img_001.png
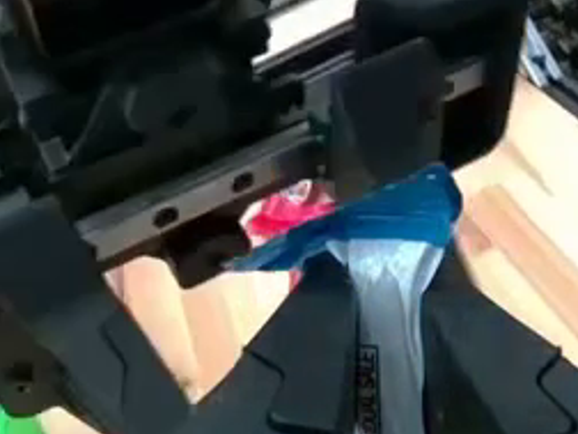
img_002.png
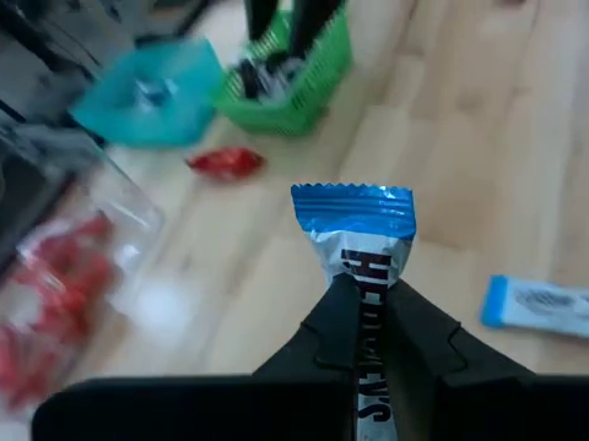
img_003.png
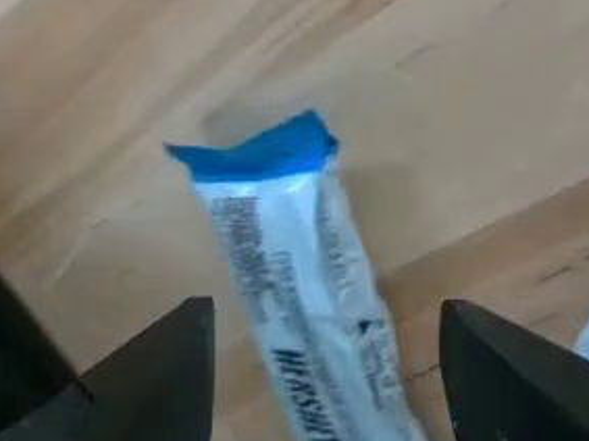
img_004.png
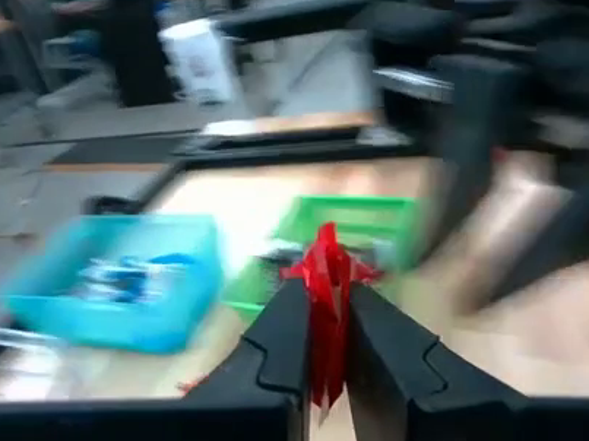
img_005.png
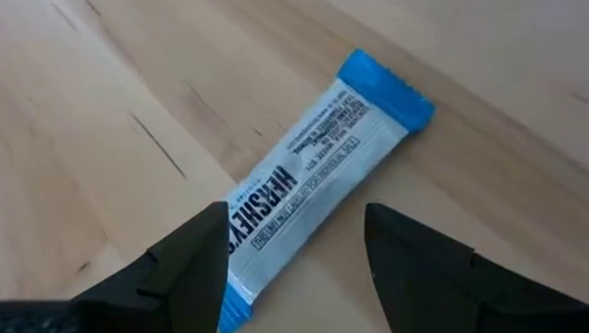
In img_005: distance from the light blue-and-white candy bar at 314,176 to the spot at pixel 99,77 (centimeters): 10.1
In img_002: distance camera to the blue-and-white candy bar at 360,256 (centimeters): 9.8
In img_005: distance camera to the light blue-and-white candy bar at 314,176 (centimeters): 12.0
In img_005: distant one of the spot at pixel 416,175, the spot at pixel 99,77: spot at pixel 99,77
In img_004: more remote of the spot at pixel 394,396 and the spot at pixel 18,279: spot at pixel 18,279
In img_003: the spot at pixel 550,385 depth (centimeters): 7.6
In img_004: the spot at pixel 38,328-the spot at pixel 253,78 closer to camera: spot at pixel 38,328
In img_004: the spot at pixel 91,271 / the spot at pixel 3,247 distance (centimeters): 260.7
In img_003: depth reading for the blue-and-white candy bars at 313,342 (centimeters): 13.6
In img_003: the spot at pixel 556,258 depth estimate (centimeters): 12.8
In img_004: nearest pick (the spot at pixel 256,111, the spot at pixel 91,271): spot at pixel 91,271
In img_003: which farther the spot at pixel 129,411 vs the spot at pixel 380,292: spot at pixel 380,292
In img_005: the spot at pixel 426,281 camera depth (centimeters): 7.7
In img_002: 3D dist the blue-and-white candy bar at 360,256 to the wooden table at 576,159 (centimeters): 25.4
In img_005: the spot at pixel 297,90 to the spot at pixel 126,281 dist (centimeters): 9.6
